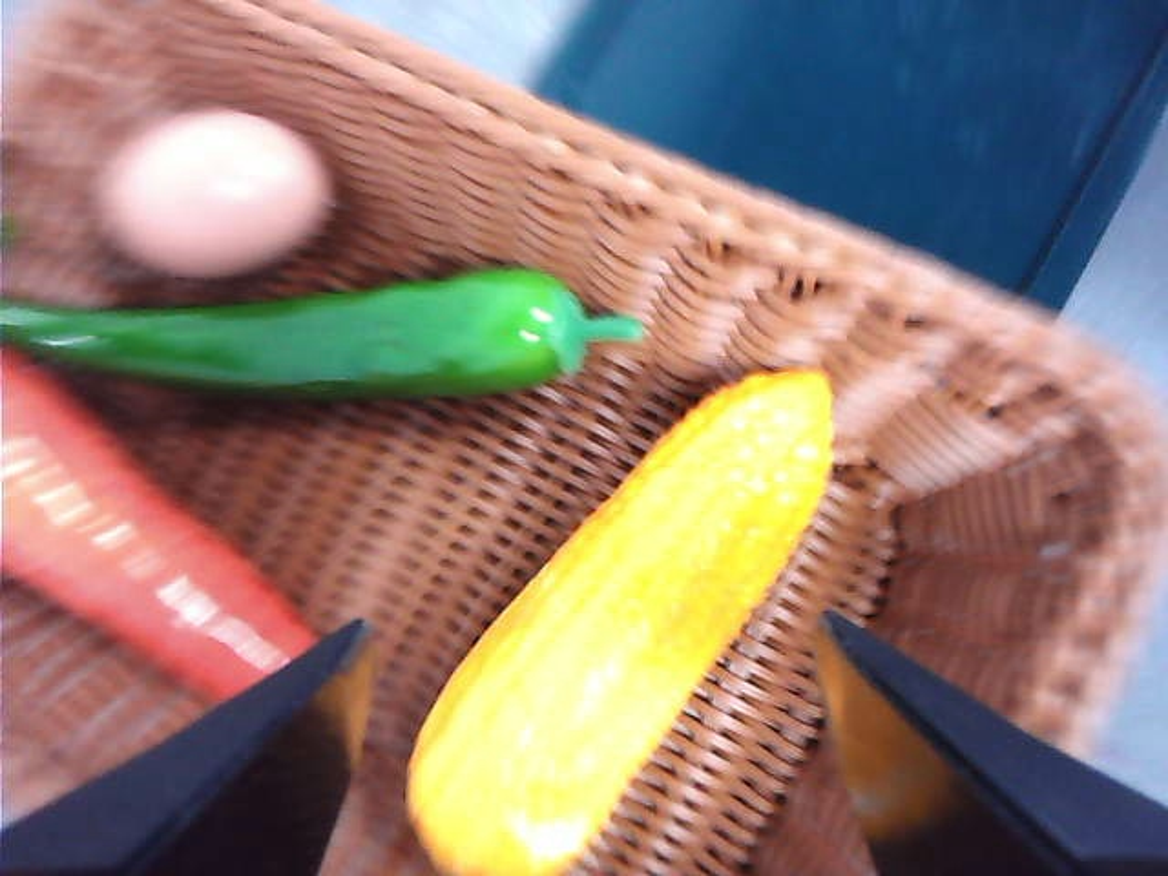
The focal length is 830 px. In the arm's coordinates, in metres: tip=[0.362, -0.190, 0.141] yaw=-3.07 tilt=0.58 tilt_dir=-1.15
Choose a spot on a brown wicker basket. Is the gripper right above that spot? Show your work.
Brown wicker basket: pixel (949, 420)
Where the gripper would land: (664, 622)
Gap right in the image ≈ 0.065 m
Gap up in the image ≈ 0.045 m
Image right, in the arm's axes = (cos(yaw), sin(yaw)) = (cos(-3.07), sin(-3.07)) = (-0.997, -0.072)
Image up, in the arm's axes = (-sin(yaw), cos(yaw)) = (0.072, -0.997)
Move = gap right * image right + gap up * image up = 0.065 * (-0.997, -0.072) + 0.045 * (0.072, -0.997) = (-0.062, -0.050) m
New position = tip + move = (0.362, -0.190) + (-0.062, -0.050) = (0.300, -0.240) m
Distance to move = sqrt((-0.062)^2 + (-0.050)^2) = 0.080 m
Lined up (within 0.02 m)? 0.080 >= 0.02, so no
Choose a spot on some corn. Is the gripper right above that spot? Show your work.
Corn: pixel (628, 621)
Where the gripper would land: (664, 622)
Gap right in the image ≈ -0.008 m
Gap up in the image ≈ 0.001 m
Image right, in the arm's axes = (cos(yaw), sin(yaw)) = (cos(-3.07), sin(-3.07)) = (-0.997, -0.072)
Image up, in the arm's axes = (-sin(yaw), cos(yaw)) = (0.072, -0.997)
Move = gap right * image right + gap up * image up = -0.008 * (-0.997, -0.072) + 0.001 * (0.072, -0.997) = (0.008, 0.000) m
New position = tip + move = (0.362, -0.190) + (0.008, 0.000) = (0.370, -0.190) m
Distance to move = sqrt(0.008^2 + 0.000^2) = 0.008 m
Lined up (within 0.02 m)? 0.008 < 0.02, so yes
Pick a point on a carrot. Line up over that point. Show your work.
Carrot: pixel (130, 550)
Where the gripper would land: (664, 622)
Gap right in the image ≈ -0.133 m
Gap up in the image ≈ 0.018 m
Image right, in the arm's axes = (cos(yaw), sin(yaw)) = (cos(-3.07), sin(-3.07)) = (-0.997, -0.072)
Image up, in the arm's axes = (-sin(yaw), cos(yaw)) = (0.072, -0.997)
Move = gap right * image right + gap up * image up = -0.133 * (-0.997, -0.072) + 0.018 * (0.072, -0.997) = (0.134, -0.008) m
New position = tip + move = (0.362, -0.190) + (0.134, -0.008) = (0.496, -0.198) m
Distance to move = sqrt(0.134^2 + (-0.008)^2) = 0.134 m
Already lined up (within 0.02 m)? 0.134 >= 0.02, so no
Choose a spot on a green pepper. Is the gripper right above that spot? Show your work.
Green pepper: pixel (345, 338)
Where the gripper would land: (664, 622)
Gap right in the image ≈ -0.085 m
Gap up in the image ≈ 0.074 m
Image right, in the arm's axes = (cos(yaw), sin(yaw)) = (cos(-3.07), sin(-3.07)) = (-0.997, -0.072)
Image up, in the arm's axes = (-sin(yaw), cos(yaw)) = (0.072, -0.997)
Move = gap right * image right + gap up * image up = -0.085 * (-0.997, -0.072) + 0.074 * (0.072, -0.997) = (0.090, -0.068) m
New position = tip + move = (0.362, -0.190) + (0.090, -0.068) = (0.452, -0.258) m
Distance to move = sqrt(0.090^2 + (-0.068)^2) = 0.113 m
Lined up (within 0.02 m)? 0.113 >= 0.02, so no
